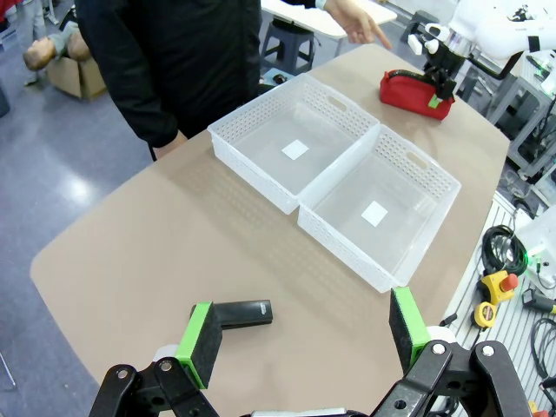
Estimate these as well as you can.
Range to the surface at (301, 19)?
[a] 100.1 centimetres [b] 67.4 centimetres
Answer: [a] 100.1 centimetres
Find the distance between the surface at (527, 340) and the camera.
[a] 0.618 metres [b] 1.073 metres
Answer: [a] 0.618 metres
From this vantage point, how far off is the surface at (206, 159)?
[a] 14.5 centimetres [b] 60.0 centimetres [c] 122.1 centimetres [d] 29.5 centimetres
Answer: [b] 60.0 centimetres
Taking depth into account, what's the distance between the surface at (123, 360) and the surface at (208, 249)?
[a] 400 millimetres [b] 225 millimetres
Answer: [b] 225 millimetres
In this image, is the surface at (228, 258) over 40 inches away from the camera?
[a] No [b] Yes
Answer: [a] No
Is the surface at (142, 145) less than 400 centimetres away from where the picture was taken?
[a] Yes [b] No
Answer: [a] Yes
